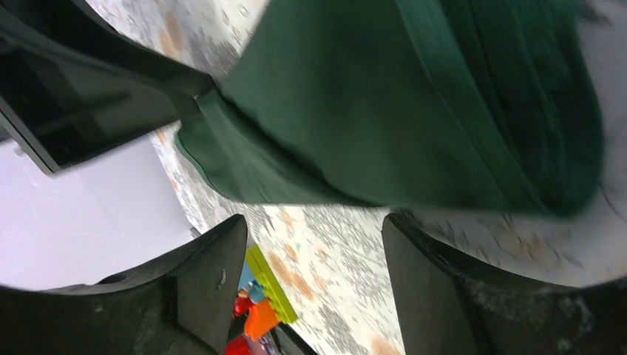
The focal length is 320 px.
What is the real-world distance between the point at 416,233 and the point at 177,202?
2.413 feet

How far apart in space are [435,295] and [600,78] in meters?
0.06

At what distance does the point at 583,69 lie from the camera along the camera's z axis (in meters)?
0.07

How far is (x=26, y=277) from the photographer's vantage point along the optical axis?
607 mm

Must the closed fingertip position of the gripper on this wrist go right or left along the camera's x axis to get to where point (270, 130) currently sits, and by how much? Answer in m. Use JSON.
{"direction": "left", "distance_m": 0.023}

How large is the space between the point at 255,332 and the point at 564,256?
345 millimetres

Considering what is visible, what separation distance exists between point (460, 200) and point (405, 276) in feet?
0.11

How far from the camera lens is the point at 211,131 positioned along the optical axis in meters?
0.21

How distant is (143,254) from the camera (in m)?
0.73

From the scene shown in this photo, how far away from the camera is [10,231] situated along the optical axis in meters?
0.58

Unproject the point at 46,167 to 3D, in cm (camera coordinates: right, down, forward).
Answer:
(-14.2, -0.7, 16.7)

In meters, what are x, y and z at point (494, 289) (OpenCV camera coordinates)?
(0.034, 0.021, 0.061)

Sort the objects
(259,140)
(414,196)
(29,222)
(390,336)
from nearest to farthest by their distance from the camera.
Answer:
1. (414,196)
2. (259,140)
3. (390,336)
4. (29,222)

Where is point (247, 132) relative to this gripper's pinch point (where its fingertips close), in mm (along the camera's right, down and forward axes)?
(-37, -45, 26)

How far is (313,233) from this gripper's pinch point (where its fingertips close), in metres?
0.08

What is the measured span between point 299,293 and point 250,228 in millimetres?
90

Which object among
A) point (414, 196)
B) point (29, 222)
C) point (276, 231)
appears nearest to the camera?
point (414, 196)

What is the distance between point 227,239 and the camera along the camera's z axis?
116 mm

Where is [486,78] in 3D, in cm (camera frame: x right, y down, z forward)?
(4.5, -2.7, 8.4)

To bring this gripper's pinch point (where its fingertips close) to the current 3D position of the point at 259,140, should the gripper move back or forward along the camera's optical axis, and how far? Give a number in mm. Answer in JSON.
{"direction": "forward", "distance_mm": 22}

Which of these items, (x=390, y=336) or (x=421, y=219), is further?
(x=390, y=336)

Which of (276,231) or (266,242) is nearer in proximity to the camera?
(276,231)

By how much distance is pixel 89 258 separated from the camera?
66.6 cm

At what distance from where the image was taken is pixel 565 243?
9.2 cm

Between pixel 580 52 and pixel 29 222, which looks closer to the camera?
pixel 580 52

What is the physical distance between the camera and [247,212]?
1.083 ft
